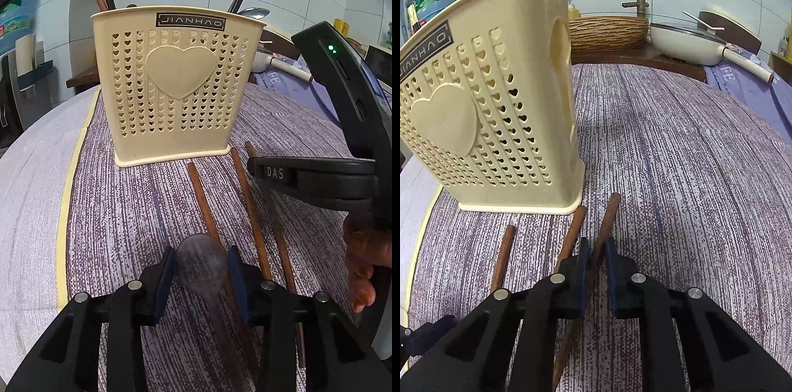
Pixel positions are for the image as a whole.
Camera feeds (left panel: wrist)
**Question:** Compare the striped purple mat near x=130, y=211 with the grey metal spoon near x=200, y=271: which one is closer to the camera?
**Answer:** The grey metal spoon is closer to the camera.

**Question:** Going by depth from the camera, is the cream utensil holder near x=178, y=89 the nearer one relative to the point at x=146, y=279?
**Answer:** no

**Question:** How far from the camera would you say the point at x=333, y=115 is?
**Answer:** 50.1 cm from the camera.

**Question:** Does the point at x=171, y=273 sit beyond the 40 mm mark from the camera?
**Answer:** yes

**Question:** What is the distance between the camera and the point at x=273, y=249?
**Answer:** I'd estimate 13.6 cm.

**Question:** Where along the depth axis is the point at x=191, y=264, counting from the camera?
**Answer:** 11.8 cm.

